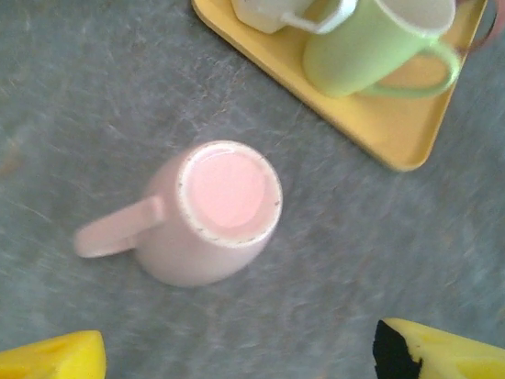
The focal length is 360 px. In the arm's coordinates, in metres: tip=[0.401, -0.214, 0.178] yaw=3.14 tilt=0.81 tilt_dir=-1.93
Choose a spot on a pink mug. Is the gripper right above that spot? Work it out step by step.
Pink mug: pixel (215, 213)
Spot straight below the gripper: (158, 325)
Offset right in the image ~ 0.011 m
Offset up in the image ~ 0.051 m
Image right, in the arm's axes = (cos(yaw), sin(yaw)) = (cos(3.14), sin(3.14)) = (-1.000, 0.002)
Image up, in the arm's axes = (-sin(yaw), cos(yaw)) = (-0.002, -1.000)
Move = offset right * image right + offset up * image up = 0.011 * (-1.000, 0.002) + 0.051 * (-0.002, -1.000) = (-0.011, -0.051) m
New position = tip + move = (0.401, -0.214) + (-0.011, -0.051) = (0.390, -0.265) m
Length of the move = sqrt((-0.011)**2 + (-0.051)**2) = 0.052 m
Lined up (within 0.02 m)? 0.052 >= 0.02, so no
